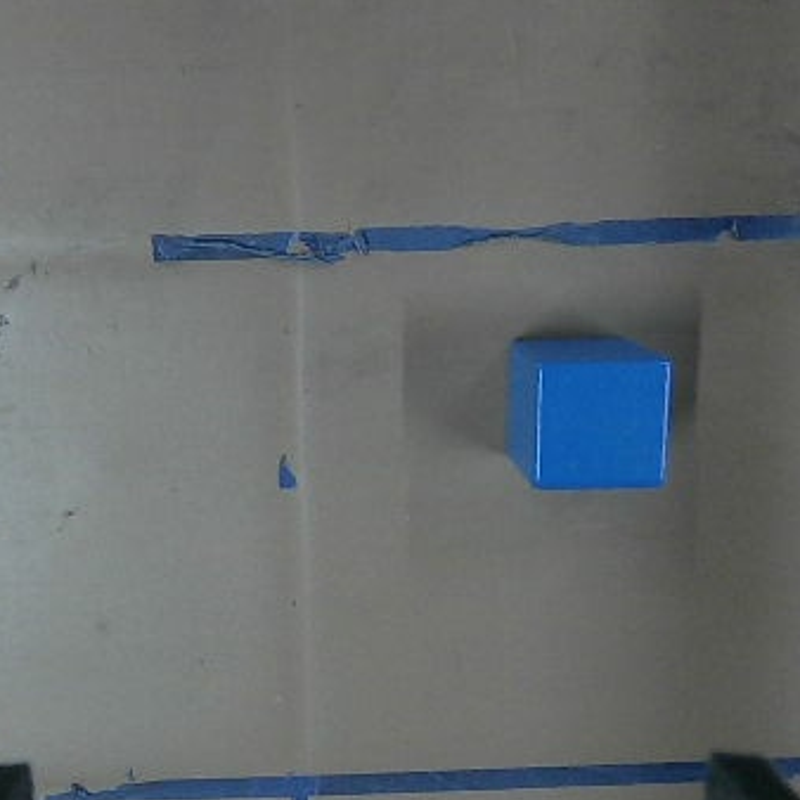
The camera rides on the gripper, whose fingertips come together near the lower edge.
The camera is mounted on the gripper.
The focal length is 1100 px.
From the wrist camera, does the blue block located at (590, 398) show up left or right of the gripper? Confirmed: right.
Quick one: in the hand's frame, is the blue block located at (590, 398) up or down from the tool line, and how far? Go 0.027 m up.
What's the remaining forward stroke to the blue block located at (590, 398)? Roughly 0.246 m.
